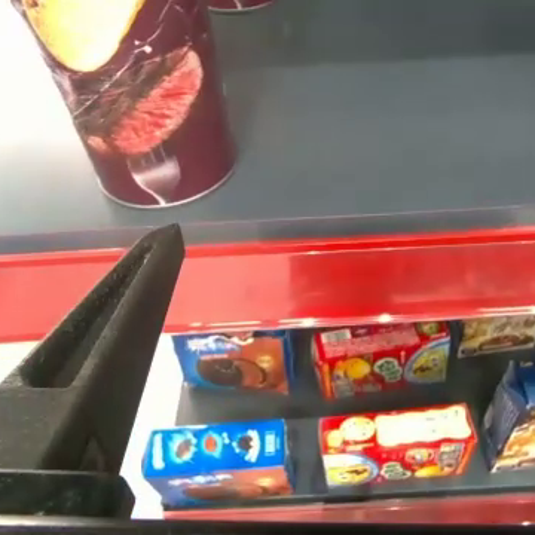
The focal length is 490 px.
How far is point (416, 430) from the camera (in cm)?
49.5
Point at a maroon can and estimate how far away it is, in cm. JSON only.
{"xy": [128, 46], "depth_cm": 17.2}
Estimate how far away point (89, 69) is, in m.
0.176
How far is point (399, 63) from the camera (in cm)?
29.6
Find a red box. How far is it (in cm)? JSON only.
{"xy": [399, 445], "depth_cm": 48.6}
